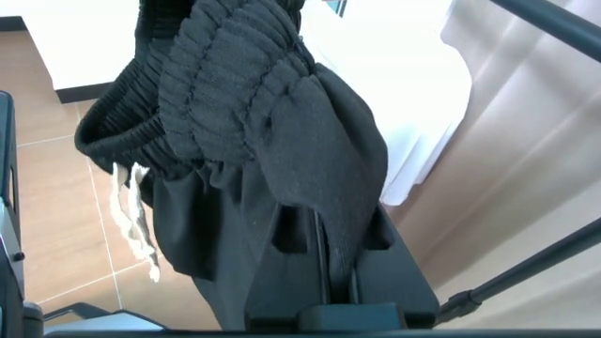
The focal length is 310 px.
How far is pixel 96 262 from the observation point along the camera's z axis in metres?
1.116

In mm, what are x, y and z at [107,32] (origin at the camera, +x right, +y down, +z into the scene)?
(-952, -691, 1491)

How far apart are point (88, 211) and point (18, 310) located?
3.487 ft

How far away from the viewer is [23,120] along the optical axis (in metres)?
1.434

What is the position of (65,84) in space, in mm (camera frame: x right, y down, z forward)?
(-1228, -450, 1571)

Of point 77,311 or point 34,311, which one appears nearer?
point 34,311

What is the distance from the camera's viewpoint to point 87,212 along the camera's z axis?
1.229 meters

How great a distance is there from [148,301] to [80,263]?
29.6 cm

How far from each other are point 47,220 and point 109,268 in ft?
1.088

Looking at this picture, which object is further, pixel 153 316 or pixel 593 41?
pixel 153 316

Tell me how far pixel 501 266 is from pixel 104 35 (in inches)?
74.26

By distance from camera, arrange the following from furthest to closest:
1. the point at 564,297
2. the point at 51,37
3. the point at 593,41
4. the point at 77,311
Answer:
the point at 51,37, the point at 77,311, the point at 564,297, the point at 593,41

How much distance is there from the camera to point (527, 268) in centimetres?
37.0

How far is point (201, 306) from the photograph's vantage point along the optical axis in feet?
3.686

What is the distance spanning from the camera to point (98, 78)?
5.305ft

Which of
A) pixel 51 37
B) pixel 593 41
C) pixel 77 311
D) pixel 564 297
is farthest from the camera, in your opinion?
pixel 51 37

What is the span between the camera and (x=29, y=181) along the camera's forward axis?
124.4 cm

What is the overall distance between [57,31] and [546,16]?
72.57 inches

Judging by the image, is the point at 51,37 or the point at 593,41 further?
the point at 51,37

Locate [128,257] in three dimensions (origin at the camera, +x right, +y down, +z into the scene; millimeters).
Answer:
(-654, 341, 1157)

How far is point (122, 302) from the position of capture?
1.055 m

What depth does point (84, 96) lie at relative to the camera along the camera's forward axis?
1.614 meters

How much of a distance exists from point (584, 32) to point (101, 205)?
4.999 ft
